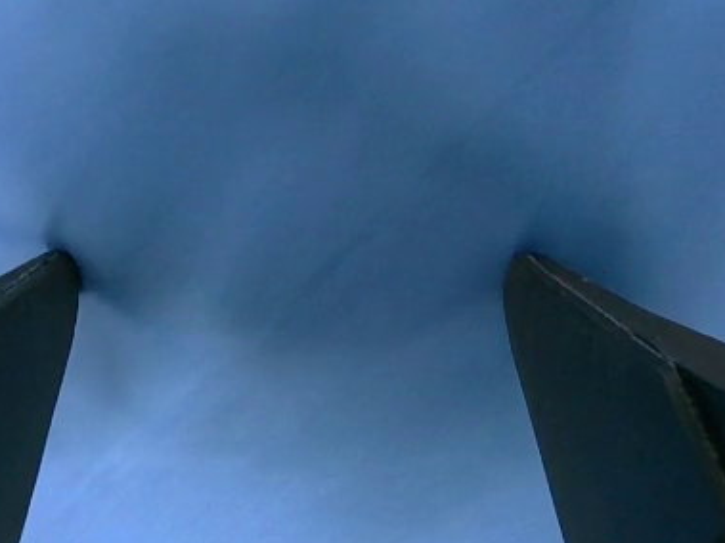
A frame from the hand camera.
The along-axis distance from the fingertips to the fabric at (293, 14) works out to 0.9 inches.
